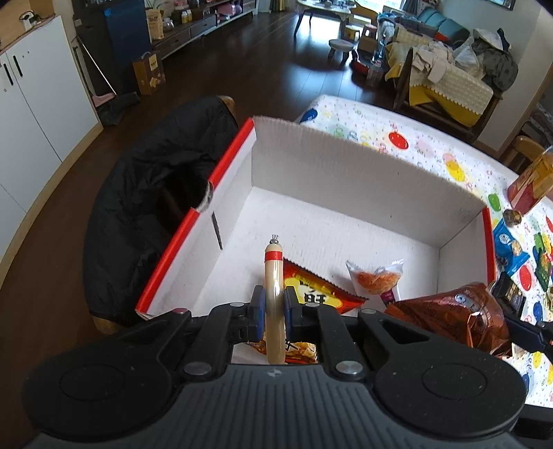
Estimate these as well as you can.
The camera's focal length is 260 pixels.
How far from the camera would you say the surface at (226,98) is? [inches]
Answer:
About 16.7 in from the camera.
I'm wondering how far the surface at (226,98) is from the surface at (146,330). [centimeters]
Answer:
Looks like 44.5 cm.
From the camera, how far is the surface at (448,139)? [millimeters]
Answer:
439 mm or so.
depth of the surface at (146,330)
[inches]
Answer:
Somewhere near 3.0 in.
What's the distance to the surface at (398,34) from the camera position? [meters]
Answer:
The camera is 1.643 m from the surface at (398,34).
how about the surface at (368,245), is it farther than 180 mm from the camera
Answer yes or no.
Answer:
Yes
